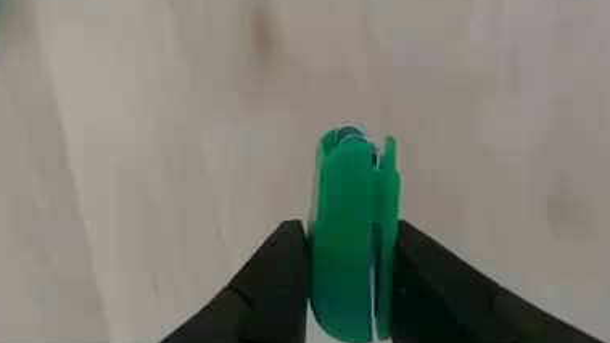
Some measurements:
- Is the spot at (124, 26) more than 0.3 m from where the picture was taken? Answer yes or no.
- No
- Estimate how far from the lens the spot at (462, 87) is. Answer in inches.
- 5.5 in
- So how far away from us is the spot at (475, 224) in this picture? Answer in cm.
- 14.5 cm
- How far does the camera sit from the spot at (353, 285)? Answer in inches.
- 3.6 in
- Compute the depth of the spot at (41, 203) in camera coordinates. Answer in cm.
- 17.0 cm
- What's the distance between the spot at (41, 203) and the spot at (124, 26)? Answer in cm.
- 6.5 cm
